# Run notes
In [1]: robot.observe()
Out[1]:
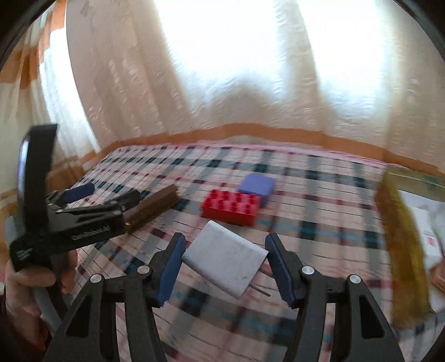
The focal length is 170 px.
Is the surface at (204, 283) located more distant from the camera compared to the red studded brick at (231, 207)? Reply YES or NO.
NO
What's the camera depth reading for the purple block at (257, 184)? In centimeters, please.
about 20.9 cm
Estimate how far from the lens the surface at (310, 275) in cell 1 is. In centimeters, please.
about 6.7 cm
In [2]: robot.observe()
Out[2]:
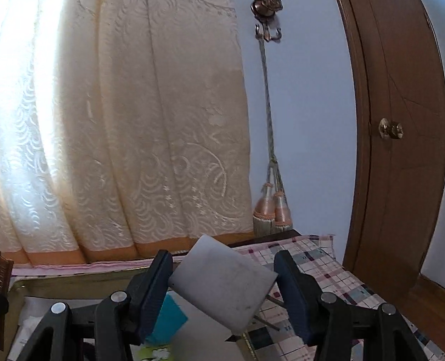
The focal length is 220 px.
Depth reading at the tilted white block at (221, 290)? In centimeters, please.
about 9.2 cm
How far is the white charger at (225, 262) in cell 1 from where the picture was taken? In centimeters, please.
about 9.6 cm
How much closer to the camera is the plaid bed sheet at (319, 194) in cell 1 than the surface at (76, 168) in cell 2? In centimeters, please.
7.1 cm
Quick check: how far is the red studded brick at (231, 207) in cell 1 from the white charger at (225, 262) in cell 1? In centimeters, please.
about 9.2 cm
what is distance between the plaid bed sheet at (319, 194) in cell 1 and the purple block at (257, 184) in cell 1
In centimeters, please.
about 8.7 cm
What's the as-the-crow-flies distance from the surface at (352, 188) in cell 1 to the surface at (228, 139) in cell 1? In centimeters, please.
about 26.8 cm
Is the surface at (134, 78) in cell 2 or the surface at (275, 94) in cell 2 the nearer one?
the surface at (134, 78) in cell 2
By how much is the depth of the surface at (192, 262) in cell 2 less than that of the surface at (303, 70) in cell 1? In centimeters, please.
9.4 cm
